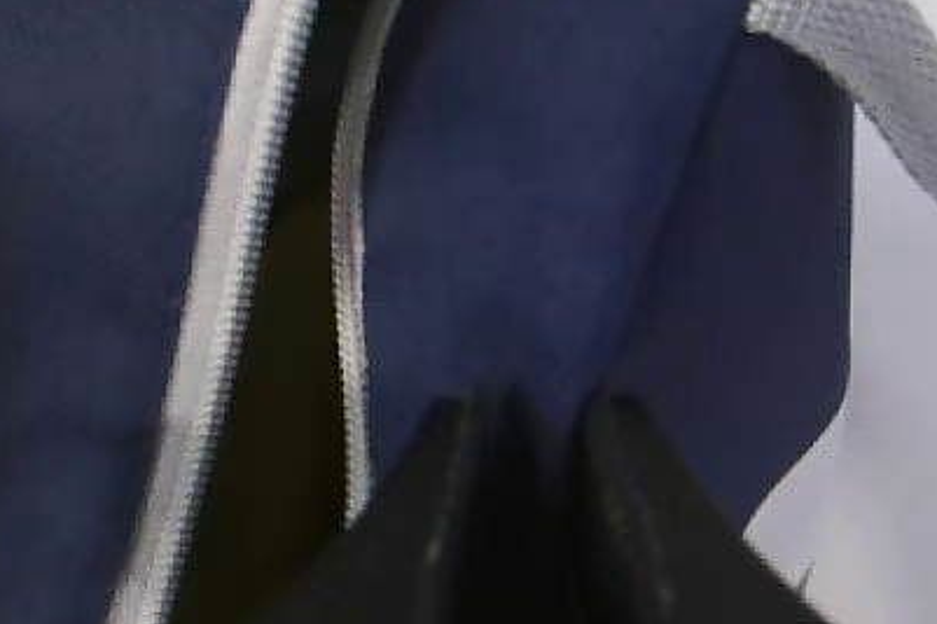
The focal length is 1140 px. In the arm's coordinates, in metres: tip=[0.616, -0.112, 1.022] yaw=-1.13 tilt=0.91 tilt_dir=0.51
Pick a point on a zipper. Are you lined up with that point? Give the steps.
Zipper: pixel (246, 218)
Spot straight below the gripper: (529, 469)
Offset right in the picture ≈ -0.028 m
Offset up in the picture ≈ 0.024 m
Picture right, in the arm's axes = (cos(yaw), sin(yaw)) = (cos(-1.13), sin(-1.13)) = (0.427, -0.904)
Picture up, in the arm's axes = (-sin(yaw), cos(yaw)) = (0.904, 0.427)
Move = offset right × picture right + offset up × picture up = -0.028 × (0.427, -0.904) + 0.024 × (0.904, 0.427) = (0.010, 0.036) m
Target = tip + move = (0.616, -0.112) + (0.010, 0.036) = (0.626, -0.076) m
Distance to move = √(0.010² + 0.036²) = 0.037 m
Lined up (within 0.02 m)? 0.037 ≥ 0.02, so no
